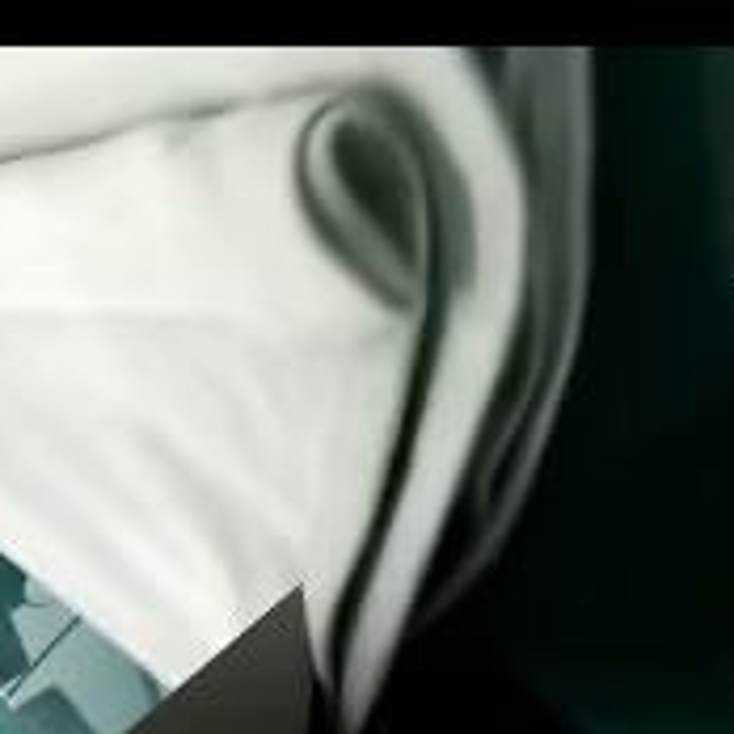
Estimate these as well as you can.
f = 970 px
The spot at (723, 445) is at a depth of 14.9 centimeters.
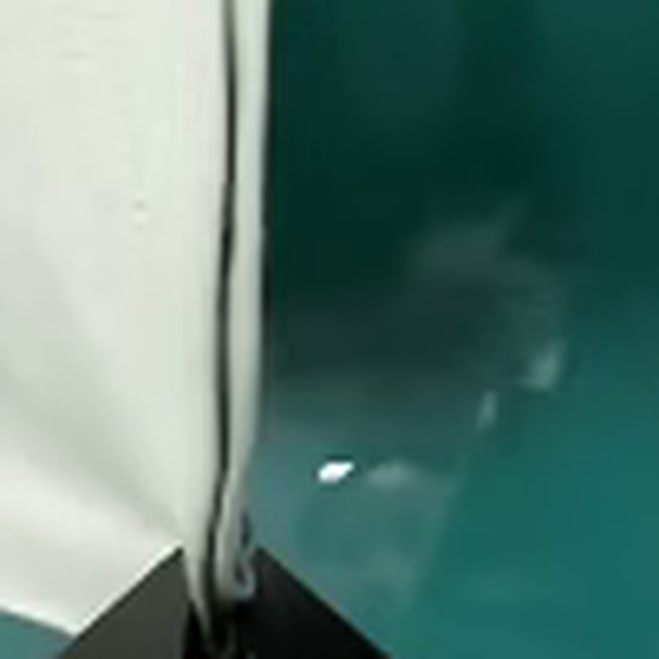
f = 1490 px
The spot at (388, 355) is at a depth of 22.3 centimeters.
